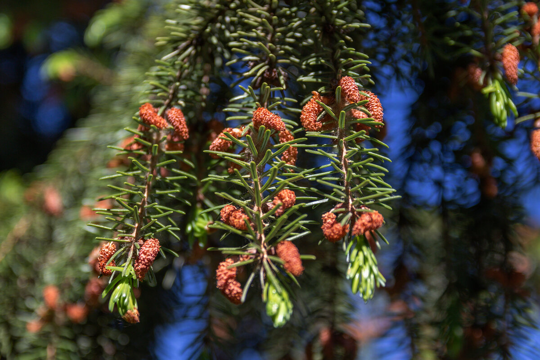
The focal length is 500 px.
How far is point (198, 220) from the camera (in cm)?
27.8
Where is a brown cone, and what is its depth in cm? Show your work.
Position in the image: (146, 257)
Edges: (137, 278), (154, 238)
Apparent size = √((154 - 137)² + (278 - 238)²) = 43 px
Real size ≈ 1.9 cm
Depth = focal length × real size / apparent size = 500 × 1.9 / 43 = 22.1 cm
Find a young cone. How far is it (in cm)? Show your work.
Position in the image: (228, 281)
Edges: (222, 261), (236, 304)
Apparent size = √((236 - 222)² + (304 - 261)²) = 45 px
Real size ≈ 2.0 cm
Depth = focal length × real size / apparent size = 500 × 2.0 / 45 = 22.2 cm
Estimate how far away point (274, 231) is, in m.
0.220
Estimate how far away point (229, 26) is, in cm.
29.8
